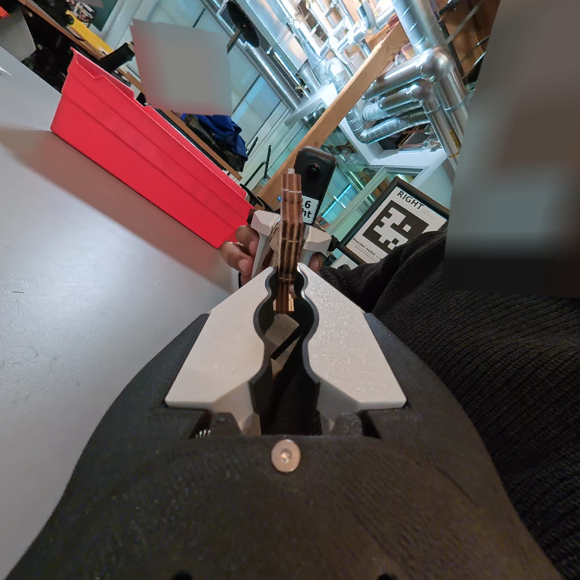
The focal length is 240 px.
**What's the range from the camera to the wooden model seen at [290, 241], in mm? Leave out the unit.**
112

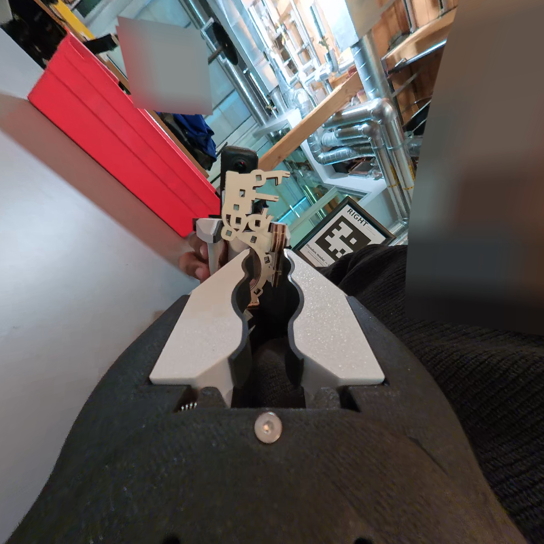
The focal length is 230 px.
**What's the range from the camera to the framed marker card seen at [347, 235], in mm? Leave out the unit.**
882

